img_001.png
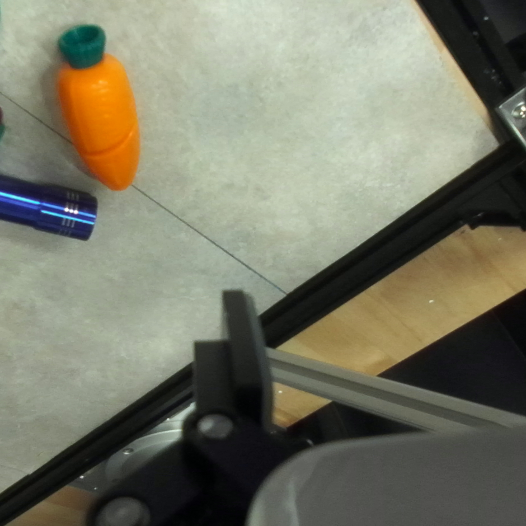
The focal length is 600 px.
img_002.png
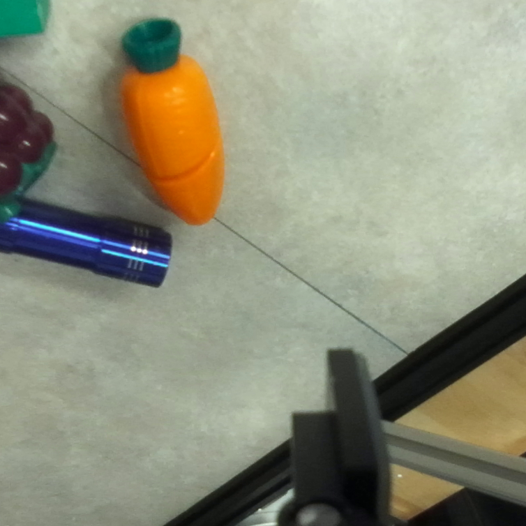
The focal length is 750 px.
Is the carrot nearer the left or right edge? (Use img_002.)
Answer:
Left.
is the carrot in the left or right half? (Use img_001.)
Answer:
Left.
